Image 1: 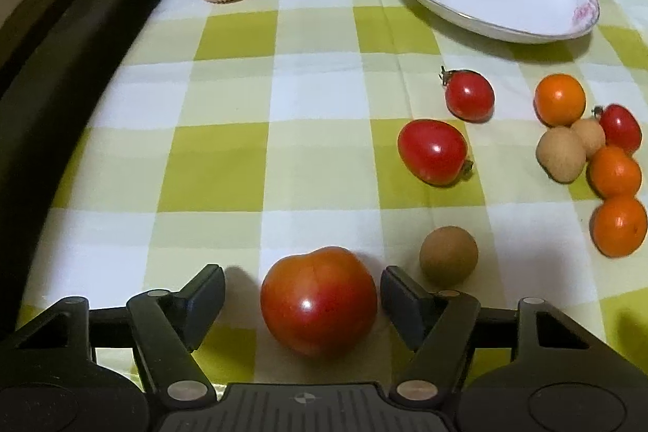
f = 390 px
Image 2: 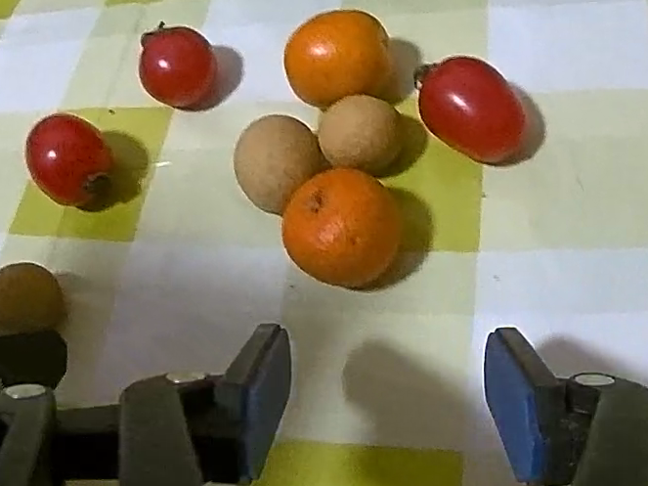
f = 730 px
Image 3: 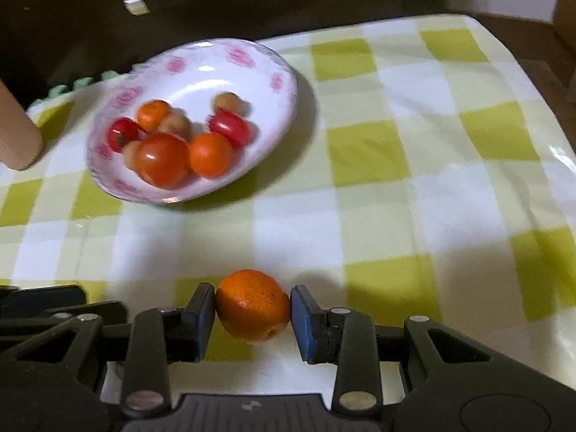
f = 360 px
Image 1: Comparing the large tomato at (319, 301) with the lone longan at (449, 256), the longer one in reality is the large tomato.
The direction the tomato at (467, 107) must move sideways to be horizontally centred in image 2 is left.
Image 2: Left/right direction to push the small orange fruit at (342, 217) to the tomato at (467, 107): right.
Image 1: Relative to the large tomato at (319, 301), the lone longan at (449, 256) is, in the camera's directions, 6 centimeters right, 1 centimeter up and 3 centimeters forward.
